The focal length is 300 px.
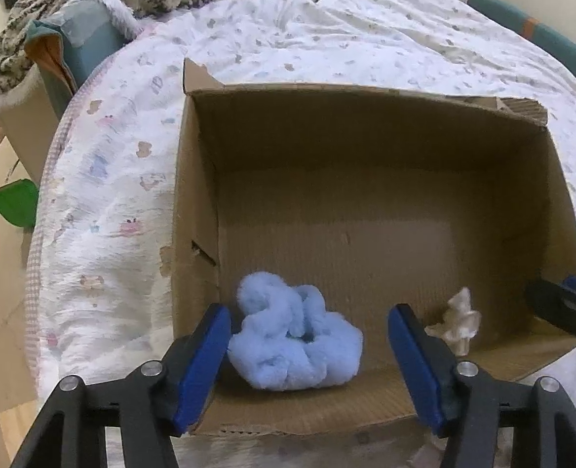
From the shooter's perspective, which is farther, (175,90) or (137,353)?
(175,90)

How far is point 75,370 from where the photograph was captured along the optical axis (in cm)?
18.3

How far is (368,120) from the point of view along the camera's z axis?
0.19 meters

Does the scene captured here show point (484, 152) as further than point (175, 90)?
No

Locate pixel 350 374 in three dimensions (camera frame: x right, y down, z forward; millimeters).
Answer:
(38, 88, 172)

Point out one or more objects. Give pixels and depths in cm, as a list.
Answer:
- small cream crumpled cloth (455, 321): 20.4 cm
- fluffy light-blue soft toy (295, 343): 17.8 cm
- open cardboard box (563, 208): 16.9 cm
- bed (362, 40): 61.6 cm

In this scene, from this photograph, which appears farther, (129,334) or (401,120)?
(129,334)

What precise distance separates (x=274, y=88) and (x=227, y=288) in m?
0.15

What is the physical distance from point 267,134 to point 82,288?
0.21 m

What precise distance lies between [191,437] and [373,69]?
60.3 centimetres

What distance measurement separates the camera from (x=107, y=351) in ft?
0.67

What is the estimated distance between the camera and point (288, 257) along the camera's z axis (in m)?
0.24

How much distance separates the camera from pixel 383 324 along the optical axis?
227mm

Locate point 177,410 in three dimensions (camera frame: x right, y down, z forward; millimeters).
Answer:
(-30, 46, 66)

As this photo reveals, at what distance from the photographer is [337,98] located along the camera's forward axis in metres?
0.17

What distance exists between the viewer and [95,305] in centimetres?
22.2

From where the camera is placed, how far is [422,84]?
492 millimetres

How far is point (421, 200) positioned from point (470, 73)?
58.9cm
